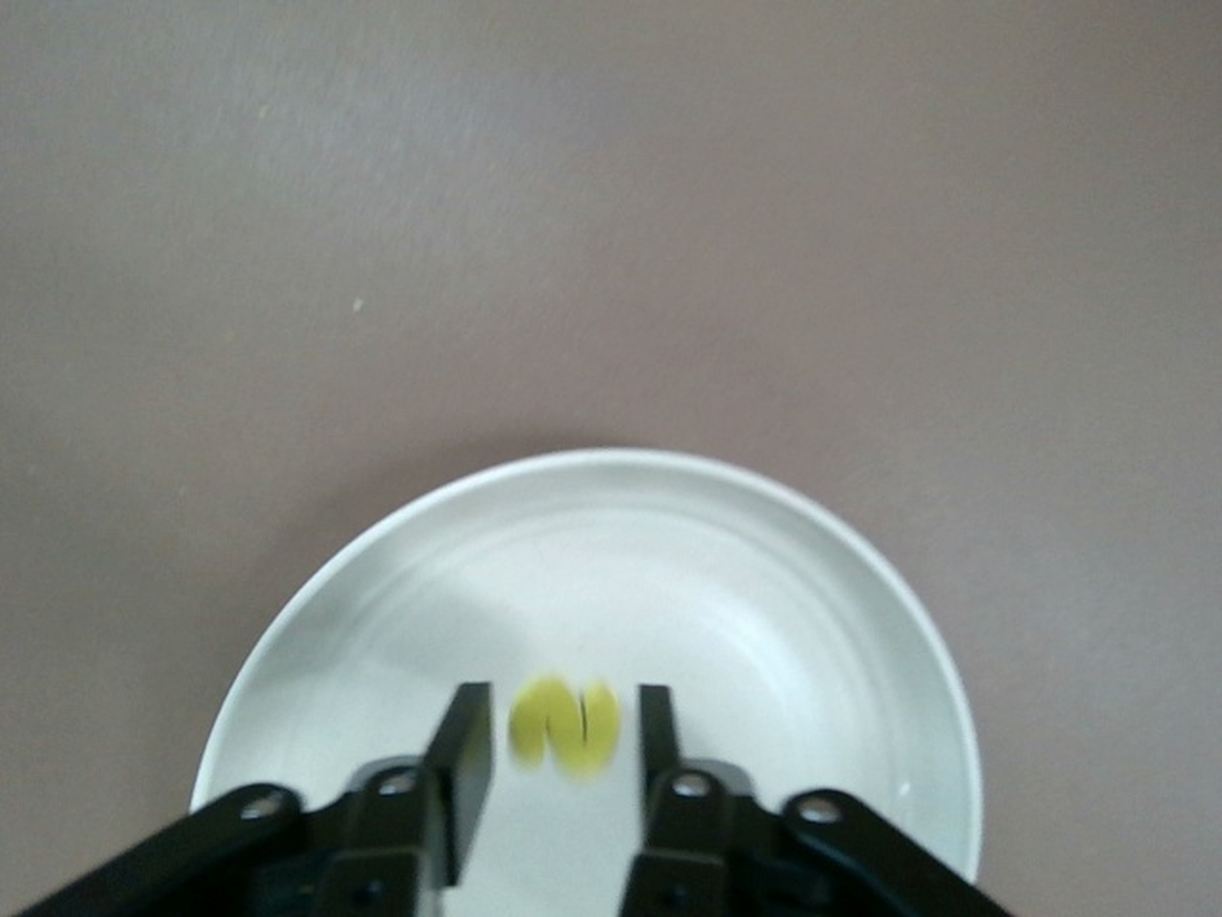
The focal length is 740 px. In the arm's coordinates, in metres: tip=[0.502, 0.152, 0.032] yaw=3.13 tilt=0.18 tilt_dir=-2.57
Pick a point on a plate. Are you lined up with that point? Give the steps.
Plate: pixel (625, 568)
Spot straight below the gripper: (554, 680)
Error right in the image ≈ 0.020 m
Error up in the image ≈ 0.030 m
Image right, in the arm's axes = (cos(yaw), sin(yaw)) = (cos(3.13), sin(3.13)) = (-1.000, 0.012)
Image up, in the arm's axes = (-sin(yaw), cos(yaw)) = (-0.012, -1.000)
Move = error right · image right + error up · image up = 0.020 · (-1.000, 0.012) + 0.030 · (-0.012, -1.000) = (-0.020, -0.030) m
Goal = tip + move = (0.502, 0.152) + (-0.020, -0.030) = (0.482, 0.122) m
Length of the move = √((-0.020)² + (-0.030)²) = 0.036 m
Lined up (within 0.02 m)? 0.036 ≥ 0.02, so no
